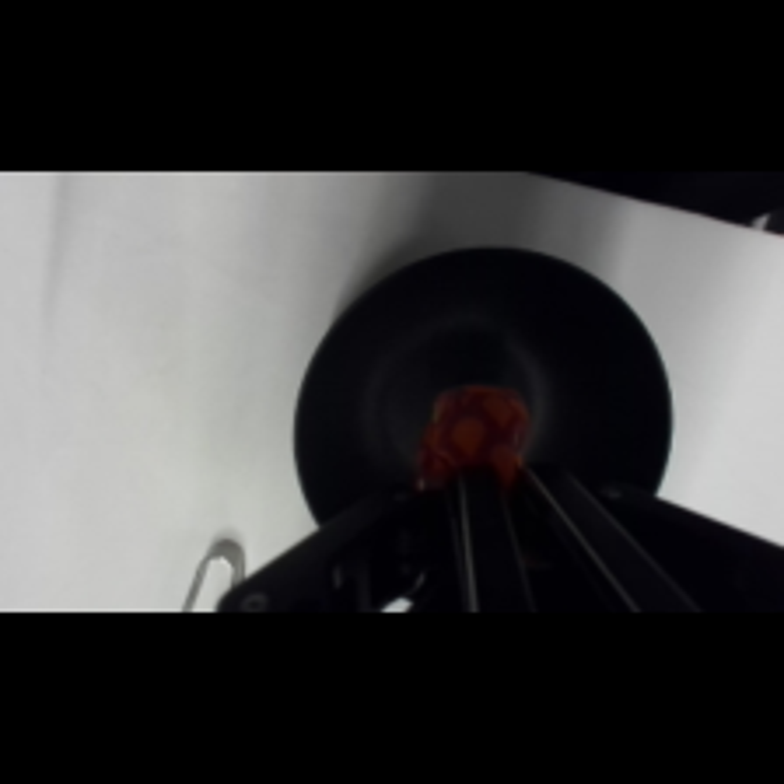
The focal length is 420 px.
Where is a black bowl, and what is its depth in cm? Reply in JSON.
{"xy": [593, 379], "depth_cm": 22.8}
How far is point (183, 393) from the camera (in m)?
0.244
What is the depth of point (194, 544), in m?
0.263
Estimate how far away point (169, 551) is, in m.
0.263
